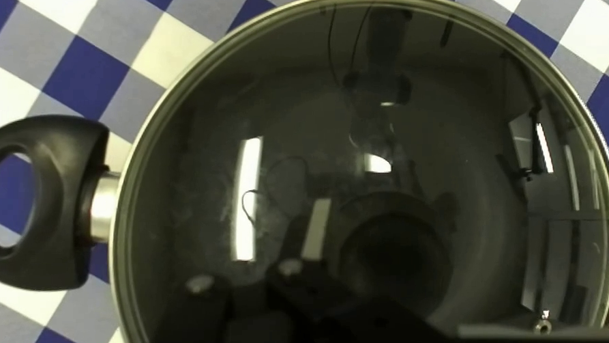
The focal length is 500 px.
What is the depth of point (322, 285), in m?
0.110
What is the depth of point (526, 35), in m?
0.358
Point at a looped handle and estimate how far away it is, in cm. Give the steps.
Location: (65, 209)
Edge pixels: (11, 286), (55, 115)
Size in the image = sqrt((55 - 11)^2 + (286 - 115)^2) = 177 px
Actual size ≈ 8.0 cm
Distance from the camera = focal length * actual size / size in the image = 500 * 8.0 / 177 = 22.6 cm
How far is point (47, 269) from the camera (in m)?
0.232
